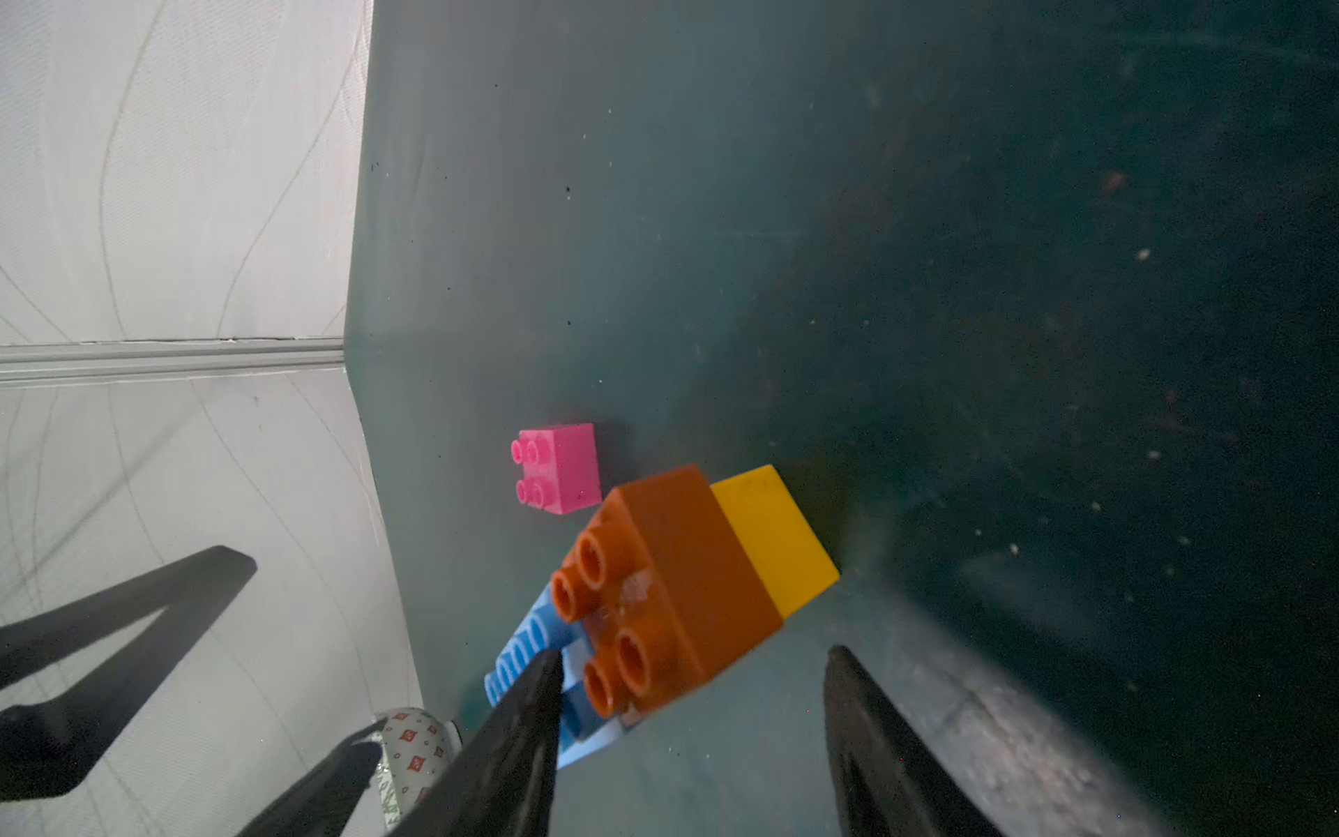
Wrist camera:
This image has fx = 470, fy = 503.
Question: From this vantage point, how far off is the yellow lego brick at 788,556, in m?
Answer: ~0.112 meters

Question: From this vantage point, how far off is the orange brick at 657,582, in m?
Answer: ~0.079 meters

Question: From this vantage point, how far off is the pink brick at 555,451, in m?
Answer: ~0.187 meters

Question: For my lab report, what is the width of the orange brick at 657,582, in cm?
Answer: ~3.3 centimeters

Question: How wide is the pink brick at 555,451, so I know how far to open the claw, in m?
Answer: ~0.033 meters

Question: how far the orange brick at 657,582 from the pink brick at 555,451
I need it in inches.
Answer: ~4.6 inches

